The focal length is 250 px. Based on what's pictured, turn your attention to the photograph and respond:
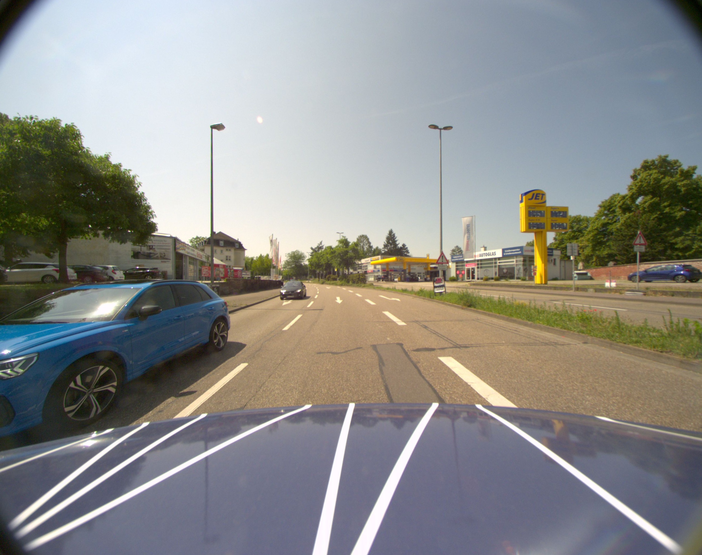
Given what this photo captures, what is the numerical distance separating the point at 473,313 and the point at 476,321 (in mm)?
1264

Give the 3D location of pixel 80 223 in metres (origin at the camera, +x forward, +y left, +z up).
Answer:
(9.90, 10.93, 2.26)

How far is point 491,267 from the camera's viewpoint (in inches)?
1475

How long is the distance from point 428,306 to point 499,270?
2926 centimetres

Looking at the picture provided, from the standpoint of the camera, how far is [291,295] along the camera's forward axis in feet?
58.4

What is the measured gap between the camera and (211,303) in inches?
218

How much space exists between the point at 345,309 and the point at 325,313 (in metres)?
1.67

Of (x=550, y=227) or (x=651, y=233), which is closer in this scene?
(x=550, y=227)

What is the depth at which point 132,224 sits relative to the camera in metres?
12.2

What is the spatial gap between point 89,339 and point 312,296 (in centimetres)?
1929

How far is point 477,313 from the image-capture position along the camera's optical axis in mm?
9533

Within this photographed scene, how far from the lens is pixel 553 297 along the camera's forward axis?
15.6 meters

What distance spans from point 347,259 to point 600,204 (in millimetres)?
54334

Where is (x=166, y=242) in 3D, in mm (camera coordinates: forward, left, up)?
(30799, 23256, 4734)

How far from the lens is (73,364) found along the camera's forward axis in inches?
102

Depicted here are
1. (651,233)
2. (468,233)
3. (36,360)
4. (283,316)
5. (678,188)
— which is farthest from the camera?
(678,188)

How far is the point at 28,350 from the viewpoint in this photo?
255 centimetres

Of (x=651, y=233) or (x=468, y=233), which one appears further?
(x=651, y=233)

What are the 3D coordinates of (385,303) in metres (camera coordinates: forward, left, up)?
(14.78, -2.01, -1.40)

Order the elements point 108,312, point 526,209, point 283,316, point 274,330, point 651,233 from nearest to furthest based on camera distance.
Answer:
1. point 108,312
2. point 274,330
3. point 283,316
4. point 526,209
5. point 651,233

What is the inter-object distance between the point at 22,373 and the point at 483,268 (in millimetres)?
43618

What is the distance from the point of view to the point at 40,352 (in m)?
2.51
